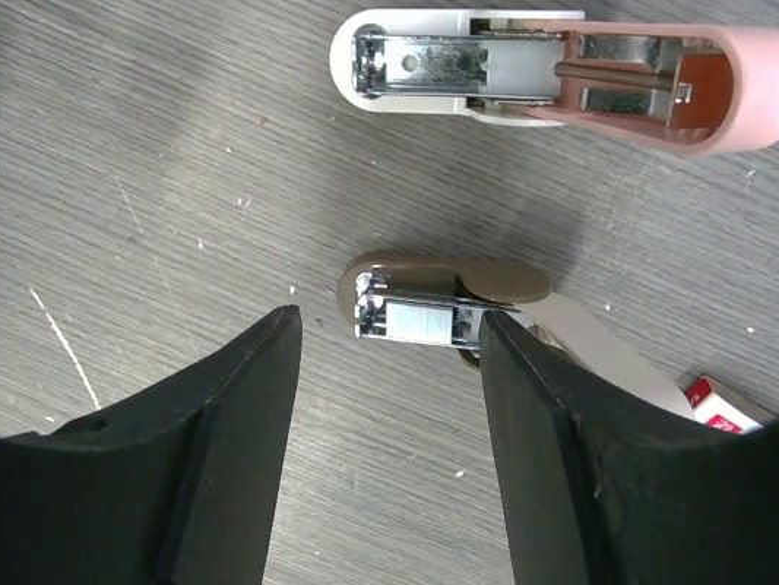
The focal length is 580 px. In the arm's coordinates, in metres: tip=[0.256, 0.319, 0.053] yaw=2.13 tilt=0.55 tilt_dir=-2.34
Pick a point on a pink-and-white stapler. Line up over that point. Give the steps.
Pink-and-white stapler: pixel (566, 63)
Where the gripper would land: (402, 282)
Error right in the image ≈ 0.041 m
Error up in the image ≈ 0.064 m
Image right, in the arm's axes = (cos(yaw), sin(yaw)) = (cos(2.13), sin(2.13)) = (-0.531, 0.848)
Image up, in the arm's axes = (-sin(yaw), cos(yaw)) = (-0.848, -0.531)
Move = error right × image right + error up × image up = 0.041 × (-0.531, 0.848) + 0.064 × (-0.848, -0.531) = (-0.076, 0.001) m
New position = tip + move = (0.256, 0.319) + (-0.076, 0.001) = (0.180, 0.320) m
Length of the move = √((-0.076)² + 0.001²) = 0.076 m
Already lined up (within 0.02 m)? 0.076 ≥ 0.02, so no
